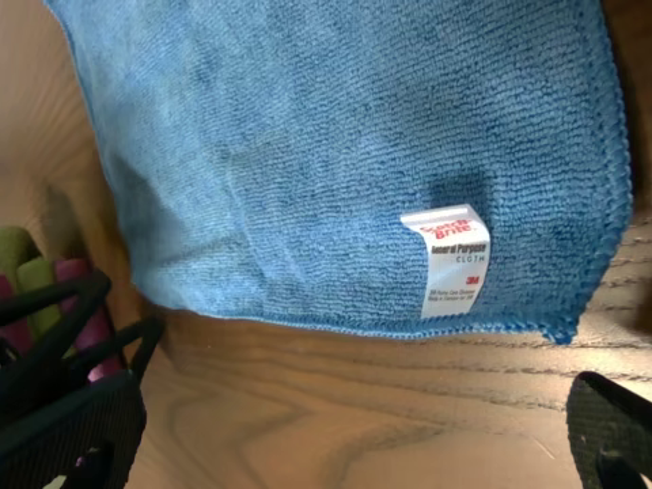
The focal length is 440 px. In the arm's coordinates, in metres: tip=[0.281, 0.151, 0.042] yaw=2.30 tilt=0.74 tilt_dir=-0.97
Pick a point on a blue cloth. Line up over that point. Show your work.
Blue cloth: pixel (303, 117)
Going straight down, the gripper lands at: (439, 337)
Gap right in the image: about -0.070 m
Gap up in the image: about 0.053 m
Image right, in the arm's axes = (cos(yaw), sin(yaw)) = (cos(2.30), sin(2.30)) = (-0.666, 0.746)
Image up, in the arm's axes = (-sin(yaw), cos(yaw)) = (-0.746, -0.666)
Move = gap right * image right + gap up * image up = -0.070 * (-0.666, 0.746) + 0.053 * (-0.746, -0.666) = (0.007, -0.088) m
New position = tip + move = (0.281, 0.151) + (0.007, -0.088) = (0.288, 0.063) m
Distance to move = sqrt(0.007^2 + (-0.088)^2) = 0.088 m
Lined up before moving (within 0.02 m)? 0.088 >= 0.02, so no
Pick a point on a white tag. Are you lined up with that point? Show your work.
White tag: pixel (451, 228)
Going straight down, the gripper lands at: (439, 337)
Gap right in the image: about -0.004 m
Gap up in the image: about 0.027 m
Image right, in the arm's axes = (cos(yaw), sin(yaw)) = (cos(2.30), sin(2.30)) = (-0.666, 0.746)
Image up, in the arm's axes = (-sin(yaw), cos(yaw)) = (-0.746, -0.666)
Move = gap right * image right + gap up * image up = -0.004 * (-0.666, 0.746) + 0.027 * (-0.746, -0.666) = (-0.017, -0.021) m
New position = tip + move = (0.281, 0.151) + (-0.017, -0.021) = (0.264, 0.130) m
Distance to move = sqrt((-0.017)^2 + (-0.021)^2) = 0.027 m
Lined up (within 0.02 m)? 0.027 >= 0.02, so no
